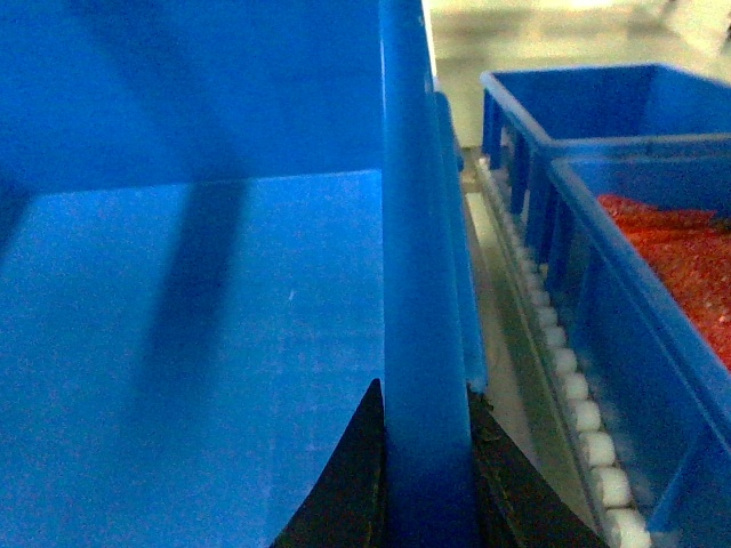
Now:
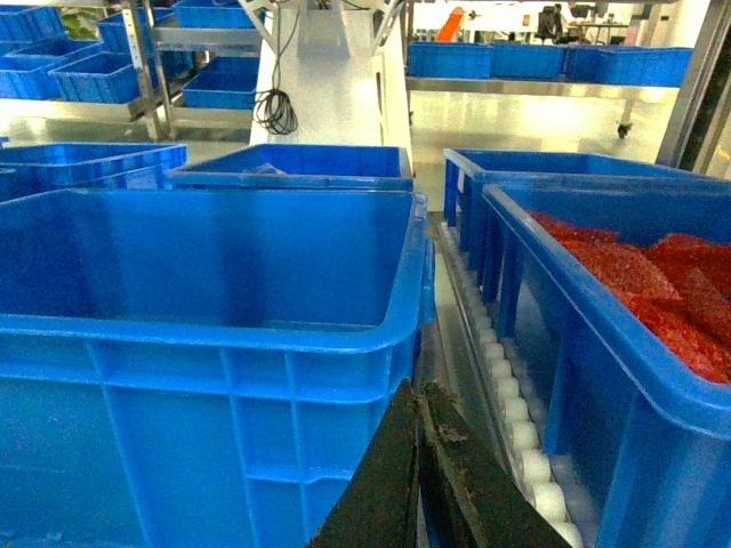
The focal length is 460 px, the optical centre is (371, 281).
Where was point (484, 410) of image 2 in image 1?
[560, 435]
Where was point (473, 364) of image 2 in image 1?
[539, 368]
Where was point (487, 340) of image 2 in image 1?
[553, 342]
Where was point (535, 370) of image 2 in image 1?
[626, 413]
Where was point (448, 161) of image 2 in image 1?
[488, 93]
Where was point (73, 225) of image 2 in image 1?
hidden
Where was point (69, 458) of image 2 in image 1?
out of view
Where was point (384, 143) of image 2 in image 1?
hidden
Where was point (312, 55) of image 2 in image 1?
out of view
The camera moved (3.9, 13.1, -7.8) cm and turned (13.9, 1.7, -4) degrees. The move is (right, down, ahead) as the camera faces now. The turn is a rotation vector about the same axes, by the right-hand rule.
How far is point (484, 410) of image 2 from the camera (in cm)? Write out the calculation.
Match in image 1: (560, 435)
Lens distortion: small
Without the rotation = (560, 435) rotated by (-13.9, -1.7, 4) degrees = (550, 585)
Parallax in y = 585 - 410 = 175 px
Pixels from centre = 585 - 281 = 304 px
Depth = (focal length · move down - pixels from centre · move ahead) / parallax = (460 · 13.1 - 304 · (-7.8)) / 175 = (6026 - (-2371.2)) / 175 = 8397.2 / 175 = 48.0 cm
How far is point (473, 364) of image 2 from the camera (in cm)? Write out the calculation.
Match in image 1: (539, 368)
Lens distortion: small
Without the rotation = (539, 368) rotated by (-13.9, -1.7, 4) degrees = (526, 502)
Parallax in y = 502 - 364 = 138 px
Pixels from centre = 502 - 281 = 221 px
Depth = (focal length · move down - pixels from centre · move ahead) / parallax = (460 · 13.1 - 221 · (-7.8)) / 138 = (6026 - (-1723.8)) / 138 = 7749.8 / 138 = 56.2 cm
